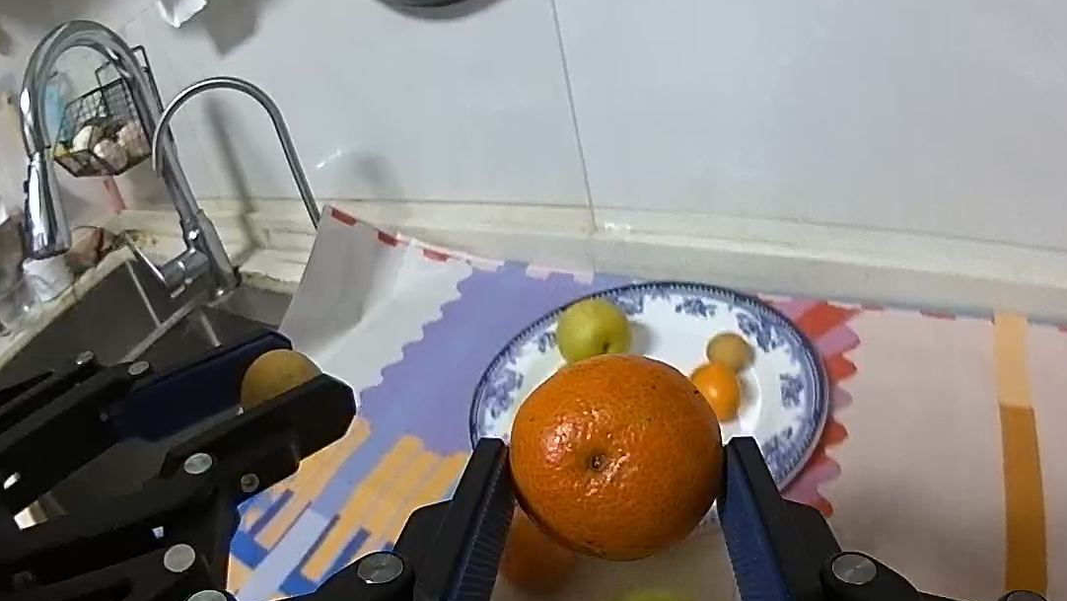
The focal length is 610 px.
If a flash went off at the camera, which object would its light reach last, the orange at <614, 445> or the sink faucet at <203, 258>?
(A) the sink faucet
(B) the orange

A

Rejecting the object shown higher in the frame, which of the sink faucet or the orange at <614, 445> would be chosen?
(A) the sink faucet
(B) the orange

B

To bring the sink faucet to the middle of the view, should the viewport pan right or left?
(A) right
(B) left

B

If a text caption were centered exactly between the orange at <614, 445> and the sink faucet, on which side of the caption would the orange at <614, 445> be: left or right?
(A) left
(B) right

B

Scanning the photo from top to bottom, do you reach the orange at <614, 445> before the sink faucet?
(A) no
(B) yes

A

If the camera fired its flash, would the sink faucet catch more of that light than the orange at <614, 445>?
(A) no
(B) yes

A

